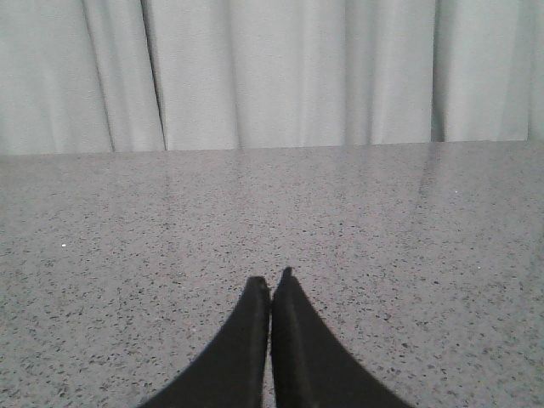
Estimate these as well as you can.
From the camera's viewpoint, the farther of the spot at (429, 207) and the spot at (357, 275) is the spot at (429, 207).
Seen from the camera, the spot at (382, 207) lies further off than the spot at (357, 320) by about 16 centimeters.
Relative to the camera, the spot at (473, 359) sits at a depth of 23 centimeters.
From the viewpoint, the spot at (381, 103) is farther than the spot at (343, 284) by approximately 32 centimeters.
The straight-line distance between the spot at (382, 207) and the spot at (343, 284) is 14 centimeters.
